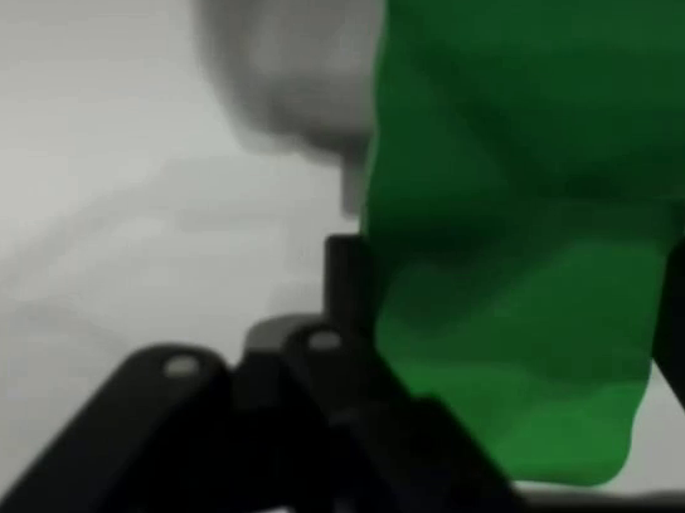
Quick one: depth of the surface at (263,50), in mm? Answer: 172 millimeters
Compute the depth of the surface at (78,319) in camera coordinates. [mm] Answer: 211 millimeters
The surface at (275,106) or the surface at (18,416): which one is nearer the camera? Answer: the surface at (275,106)
